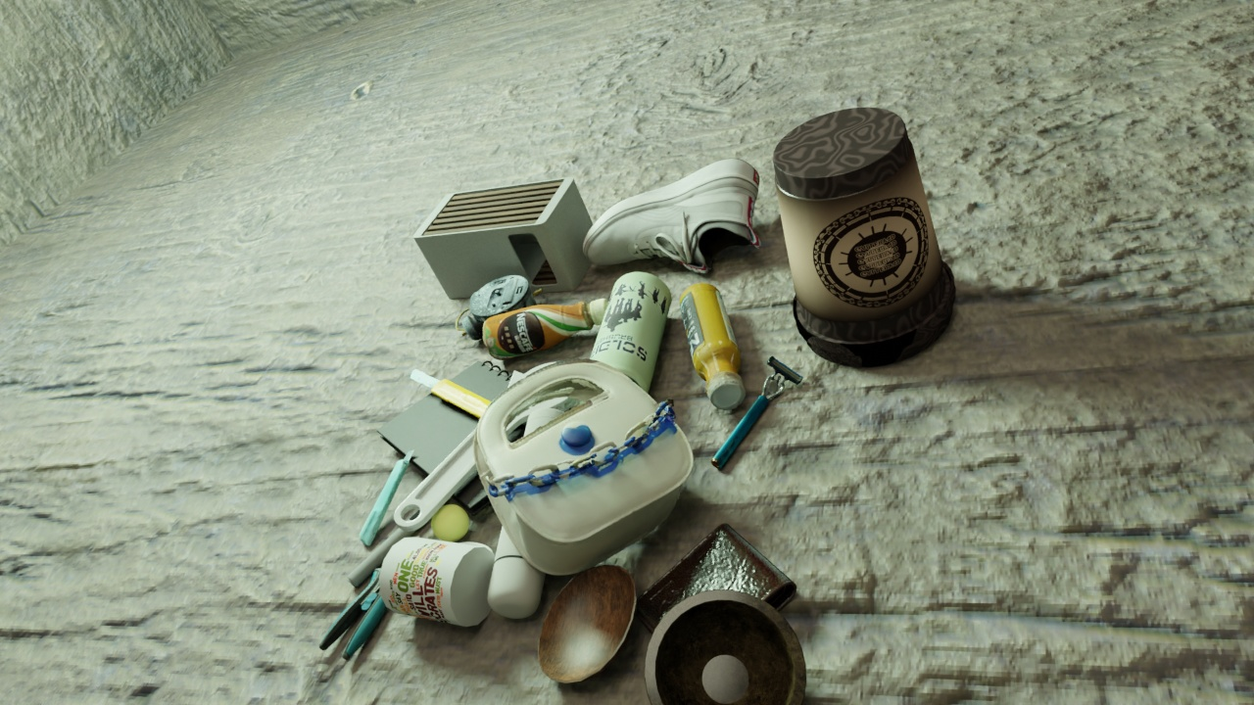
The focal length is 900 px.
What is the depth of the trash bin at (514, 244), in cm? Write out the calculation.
Edge pixels: (416, 244), (592, 221)
Actual size across the line of sight ~ 25.9 cm
Size in the image = sqrt((592 - 416)**2 + (244 - 221)**2) = 177 px
Distance = focal length * actual size / size in the image = 900 * 25.9 / 177 = 131.7 cm
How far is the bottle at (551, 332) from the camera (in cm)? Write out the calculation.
Edge pixels: (482, 340), (605, 310)
Actual size across the line of sight ~ 16.4 cm
Size in the image = sqrt((605 - 482)**2 + (340 - 310)**2) = 127 px
Distance = focal length * actual size / size in the image = 900 * 16.4 / 127 = 116.2 cm
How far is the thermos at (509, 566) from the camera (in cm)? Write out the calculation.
Edge pixels: (551, 407), (510, 620)
Actual size across the line of sight ~ 22.0 cm
Size in the image = sqrt((551 - 510)**2 + (620 - 407)**2) = 217 px
Distance = focal length * actual size / size in the image = 900 * 22.0 / 217 = 91.2 cm
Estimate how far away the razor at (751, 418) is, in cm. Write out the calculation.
Edge pixels: (795, 371), (711, 464)
Actual size across the line of sight ~ 13.1 cm
Size in the image = sqrt((795 - 711)**2 + (464 - 371)**2) = 125 px
Distance = focal length * actual size / size in the image = 900 * 13.1 / 125 = 94.3 cm
